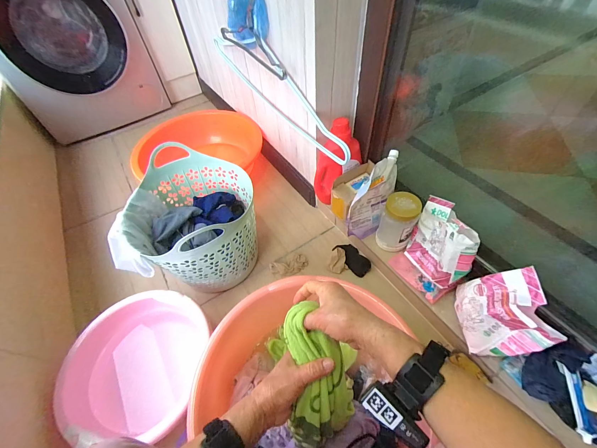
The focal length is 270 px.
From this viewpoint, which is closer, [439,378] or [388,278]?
[439,378]

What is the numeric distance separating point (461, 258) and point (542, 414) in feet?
1.19

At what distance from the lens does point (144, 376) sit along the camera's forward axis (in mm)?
898

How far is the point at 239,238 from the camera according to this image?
2.400 ft

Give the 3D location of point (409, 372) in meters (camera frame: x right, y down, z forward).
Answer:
(0.117, 0.157, 0.290)

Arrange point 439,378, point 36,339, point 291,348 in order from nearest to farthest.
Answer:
point 439,378
point 291,348
point 36,339

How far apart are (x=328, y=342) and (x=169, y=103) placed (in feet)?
5.97

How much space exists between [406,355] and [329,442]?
0.34 m

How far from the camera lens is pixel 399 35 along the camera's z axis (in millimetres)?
657

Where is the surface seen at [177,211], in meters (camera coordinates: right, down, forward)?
(-0.357, -0.036, 0.809)

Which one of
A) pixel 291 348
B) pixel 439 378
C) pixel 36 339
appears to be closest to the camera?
pixel 439 378

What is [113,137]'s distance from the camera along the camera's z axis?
1.57 meters

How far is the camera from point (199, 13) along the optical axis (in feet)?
4.13

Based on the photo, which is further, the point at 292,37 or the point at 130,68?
the point at 130,68

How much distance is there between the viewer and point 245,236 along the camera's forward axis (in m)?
0.76

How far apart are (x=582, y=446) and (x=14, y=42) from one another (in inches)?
97.46

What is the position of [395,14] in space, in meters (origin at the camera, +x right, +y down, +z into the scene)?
(0.221, -0.478, 0.626)

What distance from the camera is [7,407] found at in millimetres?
569

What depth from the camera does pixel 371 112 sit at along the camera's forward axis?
0.81 m

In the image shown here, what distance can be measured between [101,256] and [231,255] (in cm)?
69.7

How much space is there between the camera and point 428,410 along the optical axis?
11.04 inches

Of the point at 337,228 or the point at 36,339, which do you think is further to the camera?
the point at 337,228

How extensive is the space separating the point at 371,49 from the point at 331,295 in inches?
25.80
